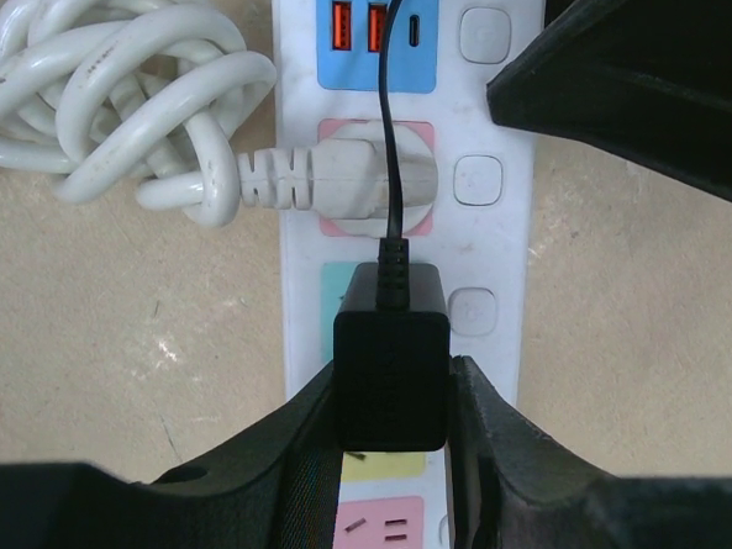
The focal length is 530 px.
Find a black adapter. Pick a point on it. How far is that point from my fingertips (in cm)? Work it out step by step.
Where the fingertips would meet: at (404, 364), depth ≈ 14.8 cm
Black adapter: at (390, 339), depth ≈ 11.6 cm
Forward = object depth − fingertip depth = 11.6 − 14.8 = -3.2 cm
Right of the fingertips ≈ -0.1 cm
Down from the fingertips ≈ -1.1 cm
Distance = √(forward² + right² + down²) = √((-3.2)² + (-0.1)² + (-1.1)²) = 3.4 cm
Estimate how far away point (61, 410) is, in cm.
18.6
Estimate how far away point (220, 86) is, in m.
0.121
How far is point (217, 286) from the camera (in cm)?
18.5
